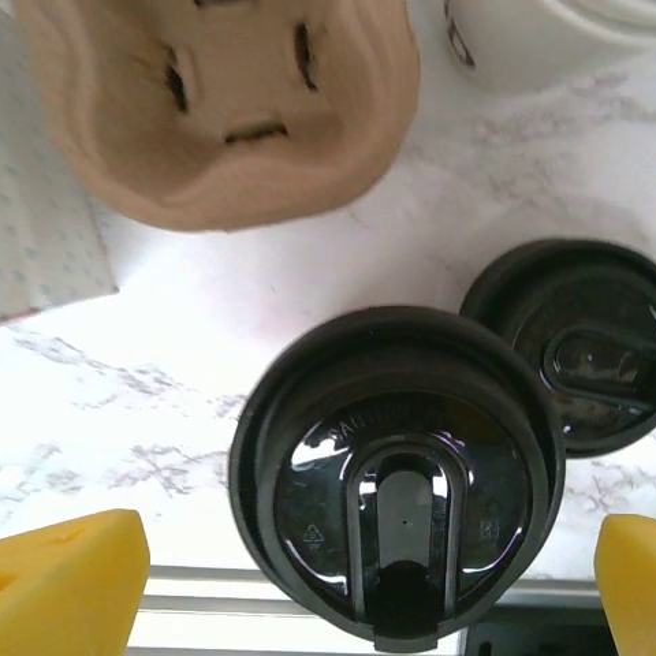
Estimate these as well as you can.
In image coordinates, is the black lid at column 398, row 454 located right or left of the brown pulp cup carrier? Right.
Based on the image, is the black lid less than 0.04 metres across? Nope.
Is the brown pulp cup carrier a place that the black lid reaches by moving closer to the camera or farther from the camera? Farther.
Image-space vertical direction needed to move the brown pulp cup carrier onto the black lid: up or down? Down.
